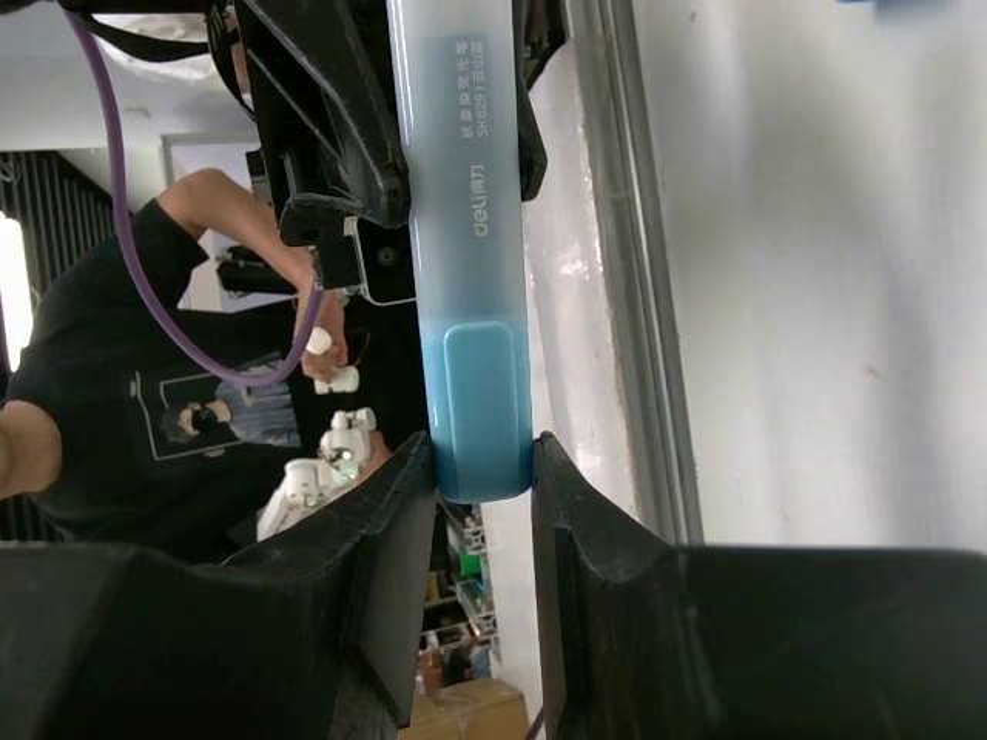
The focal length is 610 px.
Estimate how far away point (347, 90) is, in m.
0.126
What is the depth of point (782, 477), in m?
0.231
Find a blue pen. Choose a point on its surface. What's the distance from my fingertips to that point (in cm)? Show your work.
Where the fingertips would meet: at (483, 443), depth ≈ 14.9 cm
Blue pen: at (454, 45), depth ≈ 10.8 cm
Ahead = object depth − fingertip depth = 10.8 − 14.9 = -4.1 cm
Right of the fingertips ≈ -0.4 cm
Down from the fingertips ≈ -7.7 cm
Distance = √(ahead² + right² + down²) = √((-4.1)² + (-0.4)² + (-7.7)²) = 8.7 cm
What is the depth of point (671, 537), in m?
0.321
